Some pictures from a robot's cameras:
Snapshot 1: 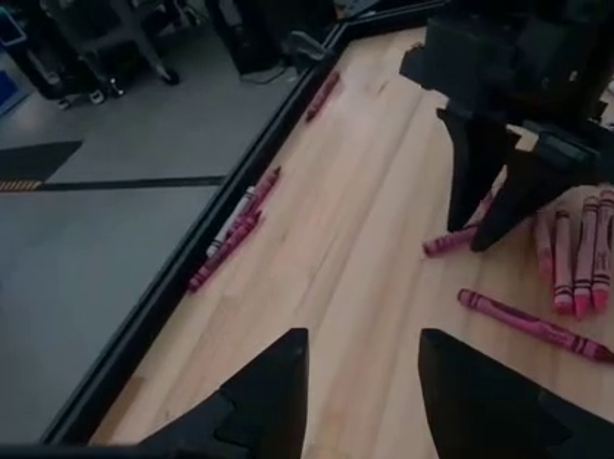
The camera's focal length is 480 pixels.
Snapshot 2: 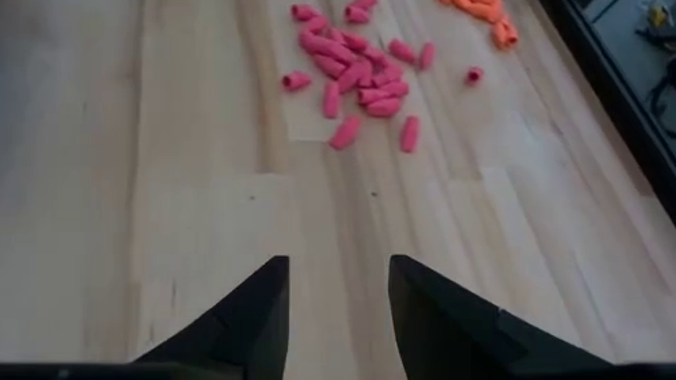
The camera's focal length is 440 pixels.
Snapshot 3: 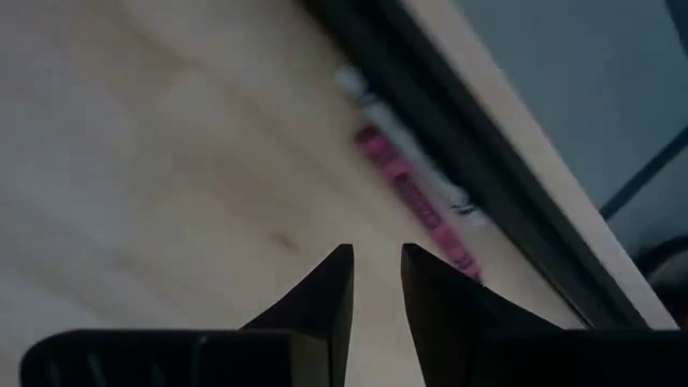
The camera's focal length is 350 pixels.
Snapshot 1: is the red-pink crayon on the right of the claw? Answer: yes
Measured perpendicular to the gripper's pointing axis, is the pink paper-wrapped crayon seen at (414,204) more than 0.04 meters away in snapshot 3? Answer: no
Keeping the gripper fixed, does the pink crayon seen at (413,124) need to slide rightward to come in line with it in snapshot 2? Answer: no
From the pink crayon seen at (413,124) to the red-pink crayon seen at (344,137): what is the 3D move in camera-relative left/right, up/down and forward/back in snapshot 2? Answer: 0.050 meters to the left, then 0.012 meters down, then 0.016 meters back
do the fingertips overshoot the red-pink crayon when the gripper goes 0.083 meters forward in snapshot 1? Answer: no
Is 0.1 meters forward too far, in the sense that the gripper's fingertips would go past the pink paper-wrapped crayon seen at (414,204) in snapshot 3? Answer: yes
